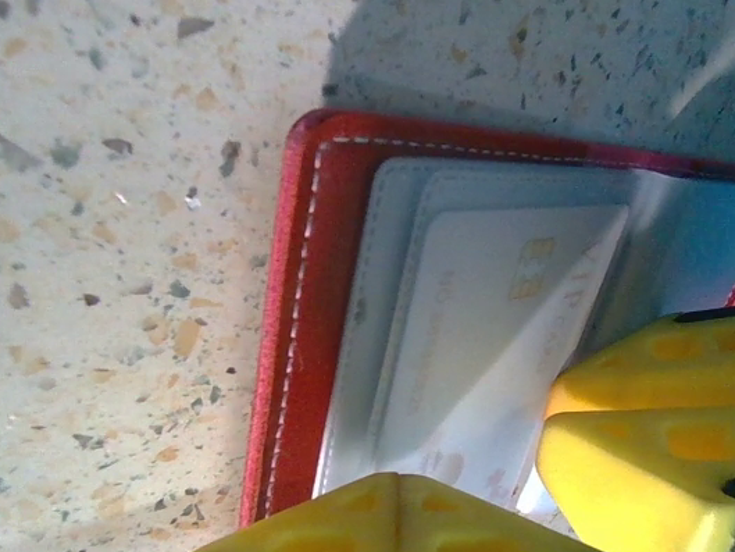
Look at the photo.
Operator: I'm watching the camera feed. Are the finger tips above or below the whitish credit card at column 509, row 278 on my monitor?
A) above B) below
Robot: B)
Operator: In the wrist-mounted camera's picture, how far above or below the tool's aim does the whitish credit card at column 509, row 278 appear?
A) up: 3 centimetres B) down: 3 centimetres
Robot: A)
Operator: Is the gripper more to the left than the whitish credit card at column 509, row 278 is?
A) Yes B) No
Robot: A)
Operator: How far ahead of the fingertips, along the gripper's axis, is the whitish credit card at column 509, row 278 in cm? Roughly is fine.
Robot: 2 centimetres
